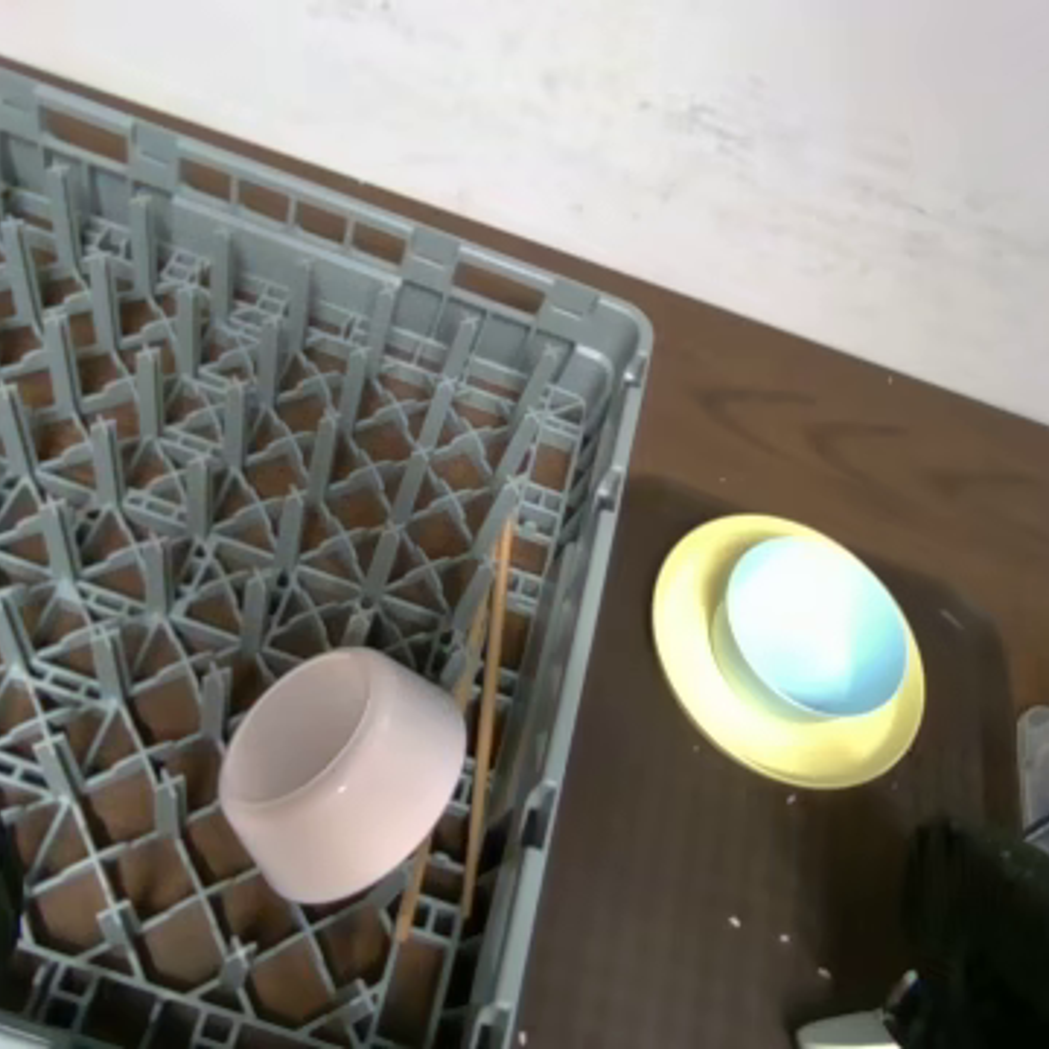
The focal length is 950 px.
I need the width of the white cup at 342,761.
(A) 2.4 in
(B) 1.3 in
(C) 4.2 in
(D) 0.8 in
C

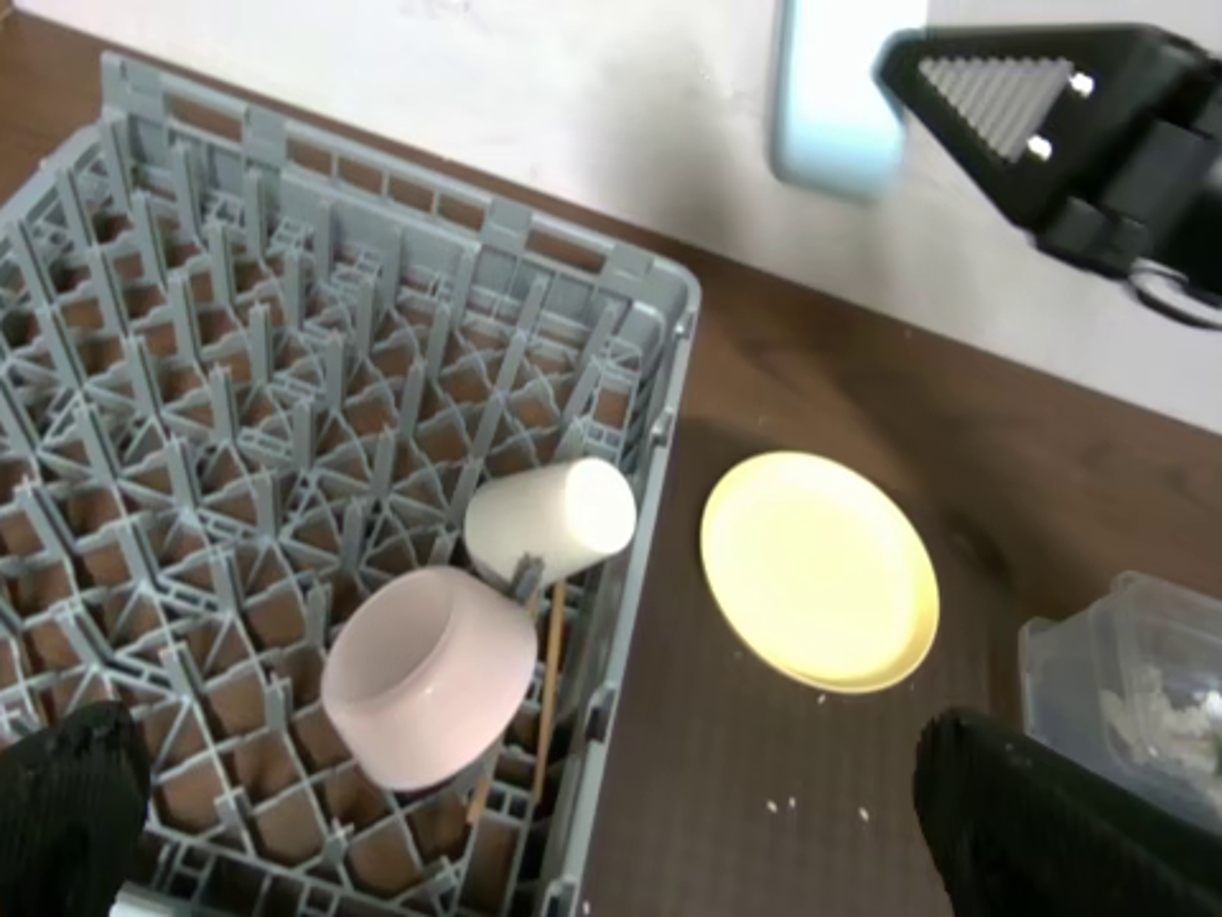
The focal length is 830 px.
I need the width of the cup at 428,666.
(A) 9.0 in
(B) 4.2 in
B

